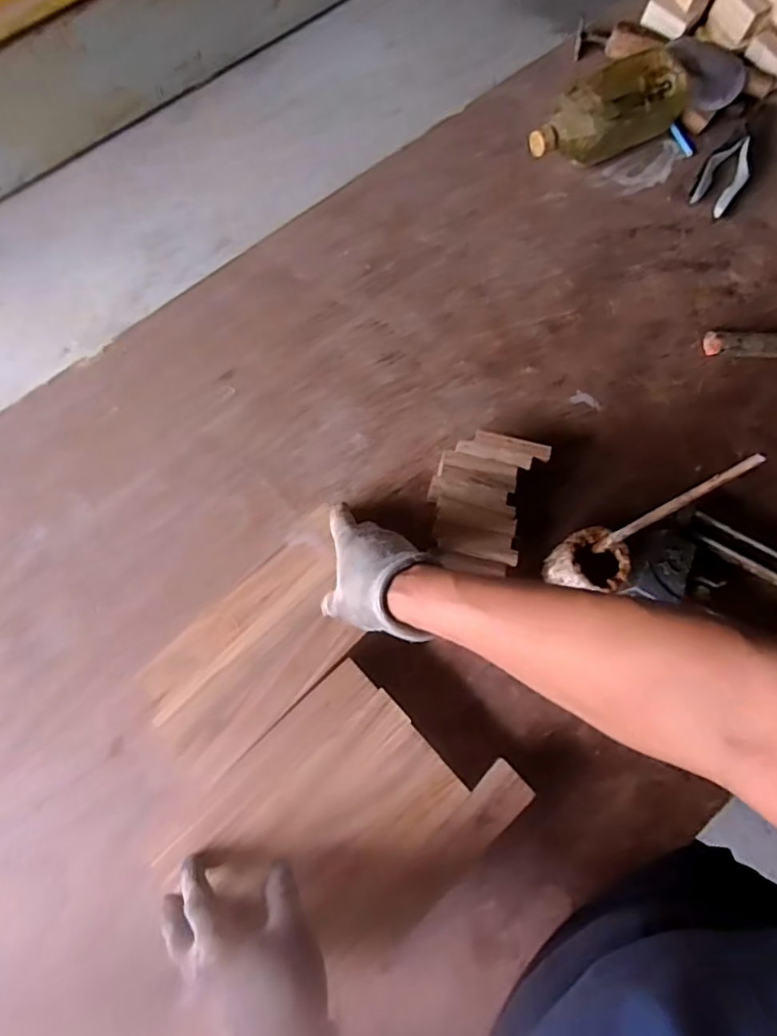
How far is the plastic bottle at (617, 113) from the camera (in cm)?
76.3
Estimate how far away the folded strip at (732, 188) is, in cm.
78.0
